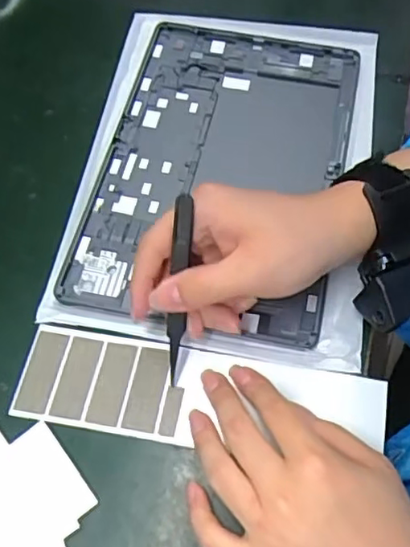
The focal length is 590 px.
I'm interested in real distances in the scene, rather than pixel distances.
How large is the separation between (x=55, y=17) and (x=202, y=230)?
293mm

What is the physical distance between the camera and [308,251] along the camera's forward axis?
314mm

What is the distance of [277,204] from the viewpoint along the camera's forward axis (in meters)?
0.326

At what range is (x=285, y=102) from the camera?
1.519ft

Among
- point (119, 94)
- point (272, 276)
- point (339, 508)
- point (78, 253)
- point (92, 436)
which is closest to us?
point (339, 508)

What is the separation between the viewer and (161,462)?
1.102 ft

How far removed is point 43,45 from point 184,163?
0.170 meters

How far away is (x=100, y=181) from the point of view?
425mm

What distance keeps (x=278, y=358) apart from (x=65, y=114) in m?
0.254

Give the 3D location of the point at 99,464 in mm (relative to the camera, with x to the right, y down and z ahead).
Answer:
(-59, 107, 338)

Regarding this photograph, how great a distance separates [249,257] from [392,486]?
13.7 cm

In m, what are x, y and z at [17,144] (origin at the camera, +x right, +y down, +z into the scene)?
(-0.140, -0.096, 0.452)

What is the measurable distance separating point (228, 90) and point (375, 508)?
0.321m

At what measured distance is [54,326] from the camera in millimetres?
376

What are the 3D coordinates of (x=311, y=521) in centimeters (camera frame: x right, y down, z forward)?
(5.0, 11.7, 27.5)

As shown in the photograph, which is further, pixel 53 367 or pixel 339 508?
pixel 53 367

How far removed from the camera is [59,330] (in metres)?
0.376

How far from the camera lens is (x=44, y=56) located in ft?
1.603

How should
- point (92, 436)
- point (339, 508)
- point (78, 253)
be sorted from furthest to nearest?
point (78, 253)
point (92, 436)
point (339, 508)

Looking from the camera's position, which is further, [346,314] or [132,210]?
[132,210]

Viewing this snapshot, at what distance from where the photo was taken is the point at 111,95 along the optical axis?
0.468m

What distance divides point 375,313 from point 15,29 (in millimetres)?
372

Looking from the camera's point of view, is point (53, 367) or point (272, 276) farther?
point (53, 367)
